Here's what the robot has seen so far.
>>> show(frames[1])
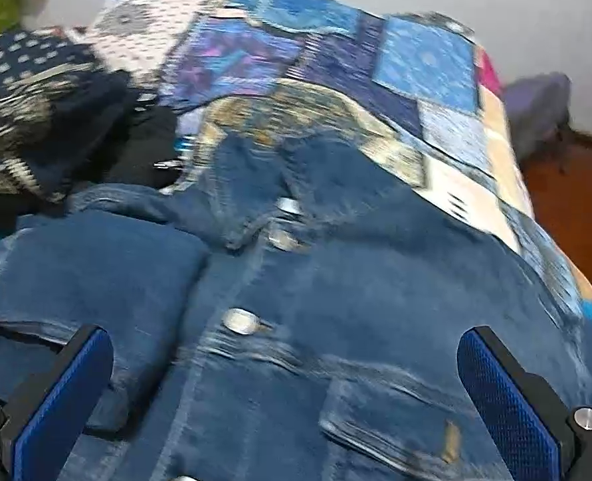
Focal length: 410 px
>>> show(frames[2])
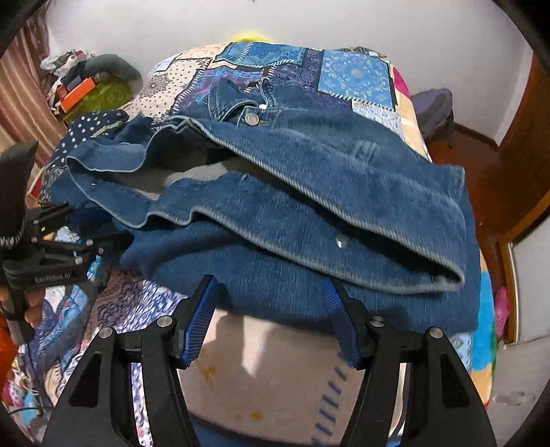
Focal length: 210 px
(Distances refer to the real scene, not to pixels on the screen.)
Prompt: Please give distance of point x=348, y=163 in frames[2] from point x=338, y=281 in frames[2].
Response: The segment joining point x=348, y=163 in frames[2] and point x=338, y=281 in frames[2] has a length of 70 mm.

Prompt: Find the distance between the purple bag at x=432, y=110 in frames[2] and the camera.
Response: The camera depth at the purple bag at x=432, y=110 in frames[2] is 775 mm.

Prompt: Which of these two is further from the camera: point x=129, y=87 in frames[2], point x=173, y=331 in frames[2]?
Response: Of point x=129, y=87 in frames[2] and point x=173, y=331 in frames[2], the more remote from the camera is point x=129, y=87 in frames[2].

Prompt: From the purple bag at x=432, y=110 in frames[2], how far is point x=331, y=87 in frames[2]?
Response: The distance of the purple bag at x=432, y=110 in frames[2] from point x=331, y=87 in frames[2] is about 899 mm.

